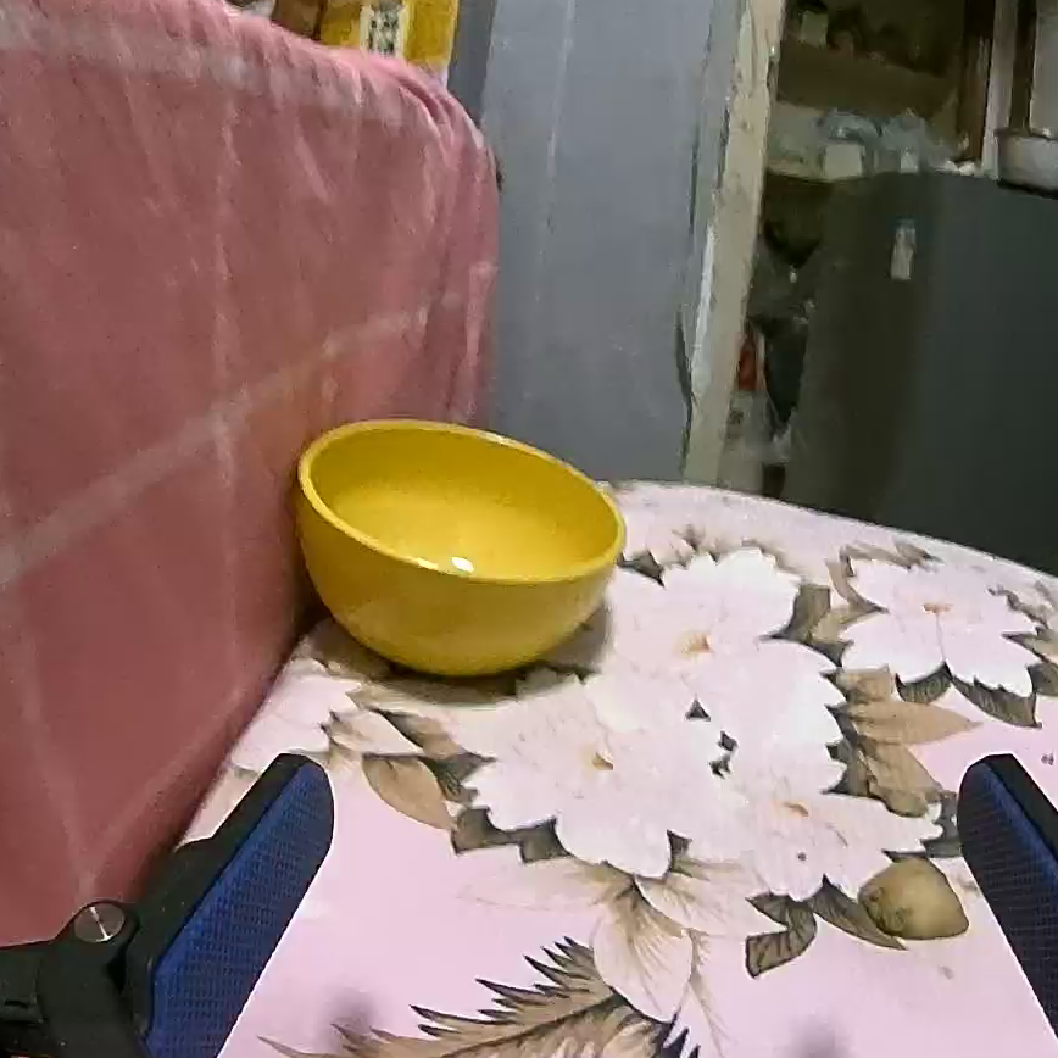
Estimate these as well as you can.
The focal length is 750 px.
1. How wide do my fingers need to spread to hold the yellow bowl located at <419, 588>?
11.7 centimeters.
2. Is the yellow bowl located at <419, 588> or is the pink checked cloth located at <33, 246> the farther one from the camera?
The yellow bowl.
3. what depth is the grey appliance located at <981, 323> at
103.6 centimeters.
